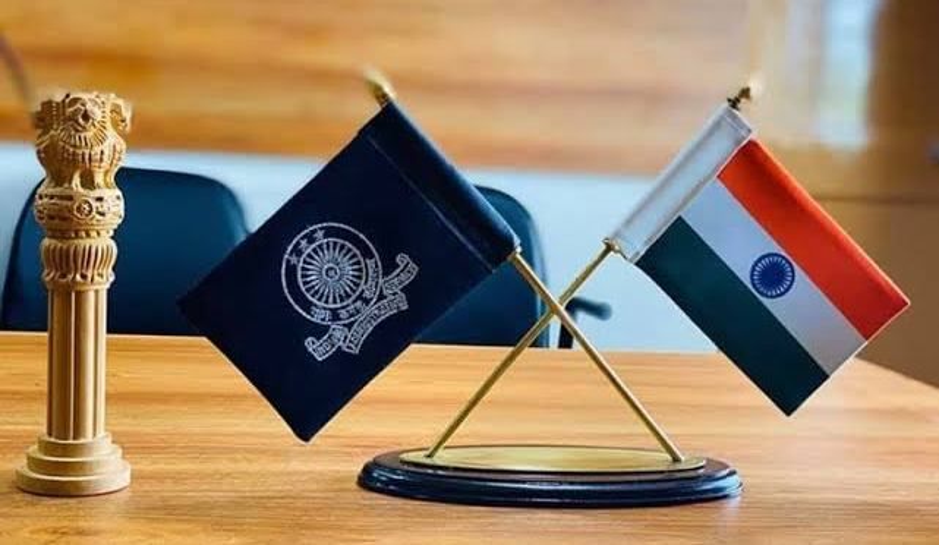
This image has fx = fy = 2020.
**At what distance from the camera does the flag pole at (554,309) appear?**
38.3 in

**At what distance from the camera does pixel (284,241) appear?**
37.3 in

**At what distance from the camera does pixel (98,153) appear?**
35.3 in

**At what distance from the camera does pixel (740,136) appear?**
38.3 in

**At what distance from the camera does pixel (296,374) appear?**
37.3 in

